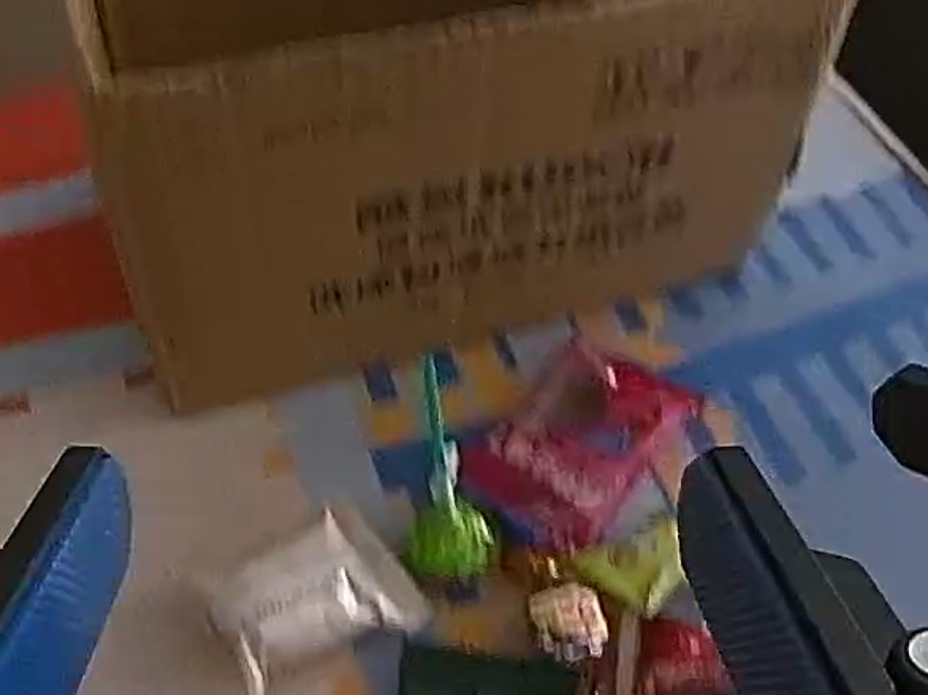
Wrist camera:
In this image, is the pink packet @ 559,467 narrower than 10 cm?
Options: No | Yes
Yes

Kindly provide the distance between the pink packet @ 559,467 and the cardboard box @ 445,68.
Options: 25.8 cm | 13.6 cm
13.6 cm

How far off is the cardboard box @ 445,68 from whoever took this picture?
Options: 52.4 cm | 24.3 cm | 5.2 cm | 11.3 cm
24.3 cm

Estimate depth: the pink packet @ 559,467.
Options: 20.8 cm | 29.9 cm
29.9 cm

